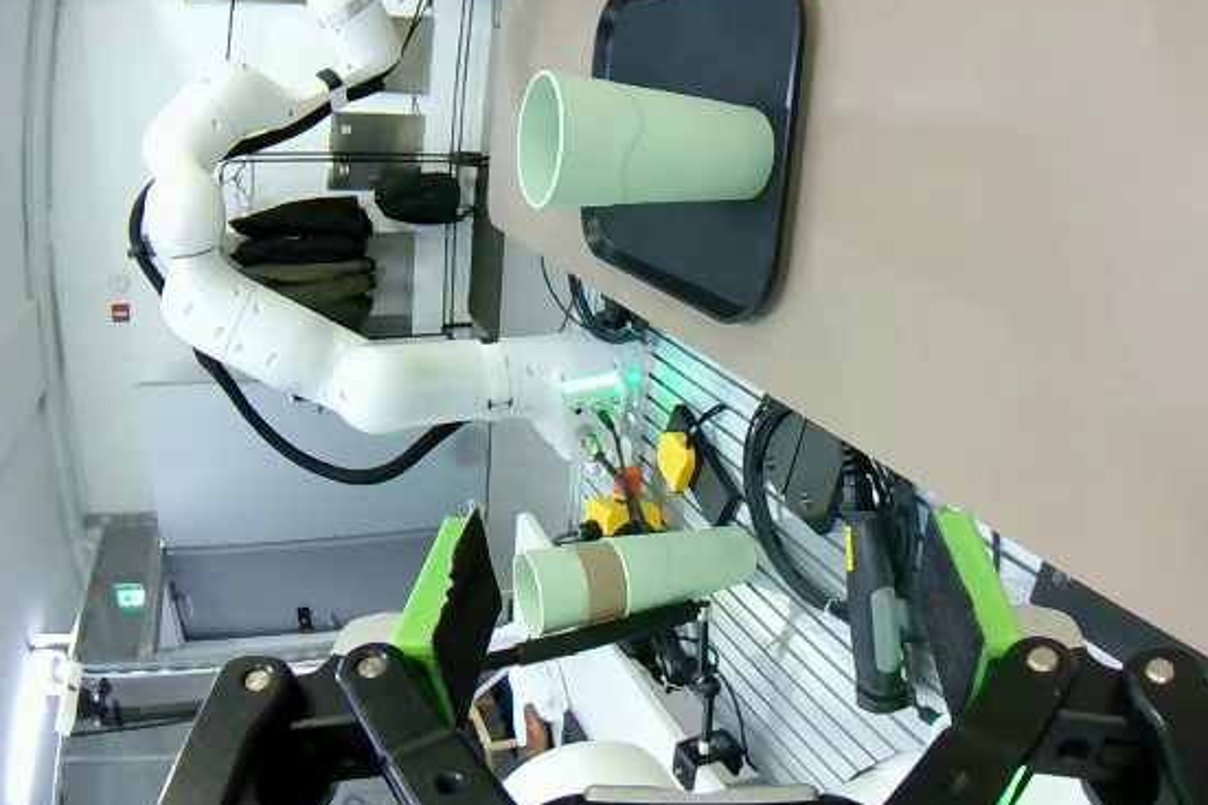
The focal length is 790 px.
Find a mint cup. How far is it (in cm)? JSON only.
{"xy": [604, 143], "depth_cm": 45.9}
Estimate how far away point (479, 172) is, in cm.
439.0
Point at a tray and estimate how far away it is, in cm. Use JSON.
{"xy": [715, 33], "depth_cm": 59.2}
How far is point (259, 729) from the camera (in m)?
0.084
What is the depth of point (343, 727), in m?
0.093
